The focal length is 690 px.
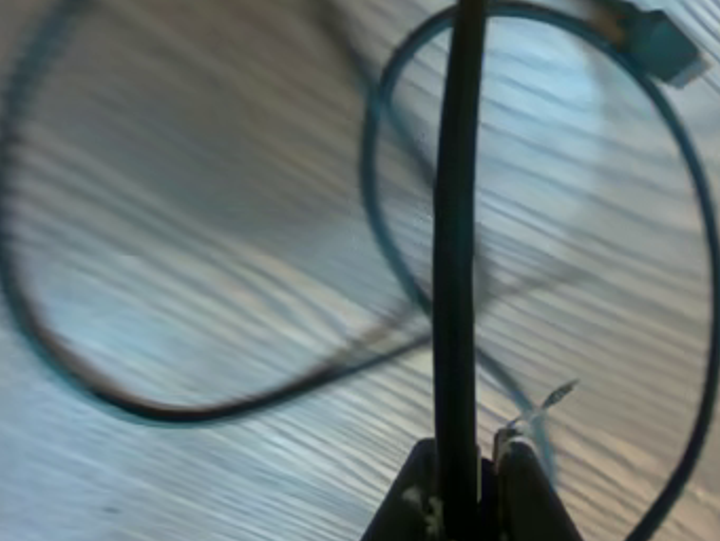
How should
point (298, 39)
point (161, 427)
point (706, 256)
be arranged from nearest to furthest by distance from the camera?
1. point (298, 39)
2. point (706, 256)
3. point (161, 427)

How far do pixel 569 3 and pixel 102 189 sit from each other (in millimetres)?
145

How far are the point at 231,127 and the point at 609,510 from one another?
0.665 feet

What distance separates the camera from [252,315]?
0.230 meters

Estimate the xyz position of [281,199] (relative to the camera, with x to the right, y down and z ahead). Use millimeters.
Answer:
(-23, -22, 214)

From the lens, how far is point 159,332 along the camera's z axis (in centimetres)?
23.3

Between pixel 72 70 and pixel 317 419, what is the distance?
0.132 meters

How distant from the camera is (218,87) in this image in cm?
20.0

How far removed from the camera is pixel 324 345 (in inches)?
9.24

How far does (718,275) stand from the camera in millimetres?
224

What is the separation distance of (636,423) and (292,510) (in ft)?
0.433

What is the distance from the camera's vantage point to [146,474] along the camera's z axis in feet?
0.840

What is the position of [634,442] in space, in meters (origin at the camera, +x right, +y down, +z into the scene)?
(0.105, 0.067, 0.253)

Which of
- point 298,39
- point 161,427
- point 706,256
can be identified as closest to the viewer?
point 298,39

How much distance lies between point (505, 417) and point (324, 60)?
0.139m

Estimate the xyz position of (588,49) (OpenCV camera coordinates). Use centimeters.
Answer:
(6.7, -6.6, 19.3)

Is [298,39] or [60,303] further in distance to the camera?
[60,303]

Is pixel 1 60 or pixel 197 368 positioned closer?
pixel 1 60

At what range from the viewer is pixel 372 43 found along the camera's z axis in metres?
0.195

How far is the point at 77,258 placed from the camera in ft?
0.730

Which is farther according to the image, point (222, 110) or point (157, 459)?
point (157, 459)

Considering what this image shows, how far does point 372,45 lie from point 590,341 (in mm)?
125

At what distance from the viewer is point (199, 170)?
211 mm
